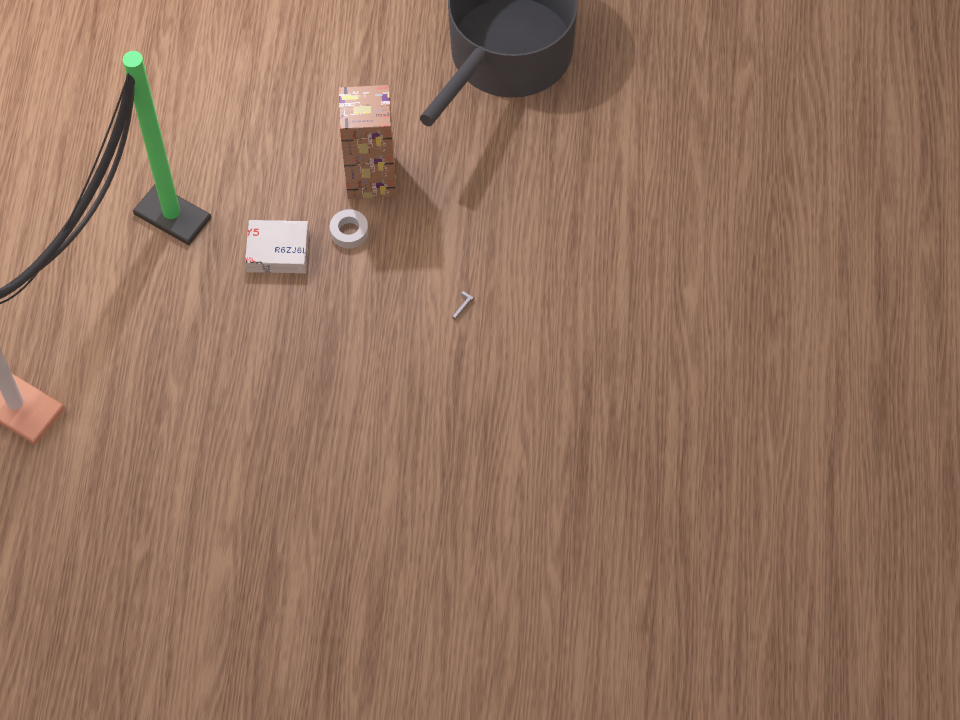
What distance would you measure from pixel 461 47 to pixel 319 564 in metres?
0.850

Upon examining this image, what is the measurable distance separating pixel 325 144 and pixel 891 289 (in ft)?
2.924

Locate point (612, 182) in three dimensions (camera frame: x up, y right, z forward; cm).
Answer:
(27.2, 20.3, 323.4)

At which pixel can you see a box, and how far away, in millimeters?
(367, 141), 3085 millimeters

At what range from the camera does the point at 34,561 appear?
294.9cm

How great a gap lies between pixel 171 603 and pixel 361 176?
2.316ft

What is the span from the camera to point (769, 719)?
9.312 ft

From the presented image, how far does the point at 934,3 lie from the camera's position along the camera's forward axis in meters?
3.388

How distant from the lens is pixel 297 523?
9.757 feet

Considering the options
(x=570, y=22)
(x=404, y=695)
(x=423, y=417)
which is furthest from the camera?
(x=570, y=22)

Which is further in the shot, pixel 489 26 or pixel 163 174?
pixel 489 26

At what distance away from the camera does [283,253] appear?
3.144 metres

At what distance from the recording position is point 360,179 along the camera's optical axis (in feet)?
10.414

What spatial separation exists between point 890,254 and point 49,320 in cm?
126.0

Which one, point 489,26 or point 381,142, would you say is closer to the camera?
point 381,142

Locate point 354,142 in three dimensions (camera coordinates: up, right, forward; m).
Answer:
(0.318, -0.183, 3.085)

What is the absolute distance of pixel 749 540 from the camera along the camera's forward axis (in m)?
2.959

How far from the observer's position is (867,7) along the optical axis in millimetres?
3385
